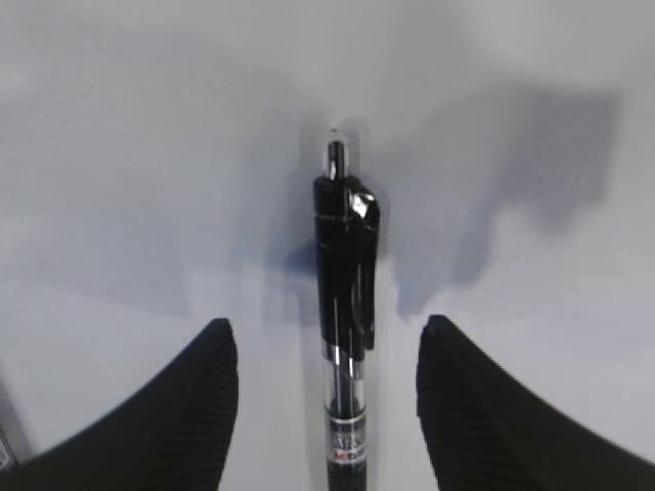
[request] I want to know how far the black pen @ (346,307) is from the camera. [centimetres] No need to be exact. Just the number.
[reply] 13
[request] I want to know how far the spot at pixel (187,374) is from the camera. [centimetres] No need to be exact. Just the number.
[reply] 9
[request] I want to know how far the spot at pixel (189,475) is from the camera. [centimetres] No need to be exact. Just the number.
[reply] 8
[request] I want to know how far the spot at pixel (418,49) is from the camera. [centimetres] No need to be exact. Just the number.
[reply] 11
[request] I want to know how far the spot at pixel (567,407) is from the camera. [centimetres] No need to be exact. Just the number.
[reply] 15
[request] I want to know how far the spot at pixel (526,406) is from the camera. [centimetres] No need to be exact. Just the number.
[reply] 8
